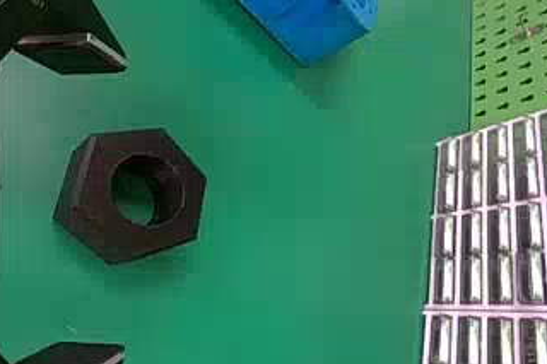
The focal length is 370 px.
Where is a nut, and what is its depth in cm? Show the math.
Pixel: (142, 151)
Endpoints: (124, 131), (135, 259)
Apparent span = √((135 - 124)² + (259 - 131)²) = 128 px
Actual span ≈ 8.4 cm
Distance from the camera = focal length · actual span / apparent span = 370 · 8.4 / 128 = 24.3 cm
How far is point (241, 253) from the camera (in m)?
0.362
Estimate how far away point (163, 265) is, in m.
0.301
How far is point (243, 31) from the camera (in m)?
0.414
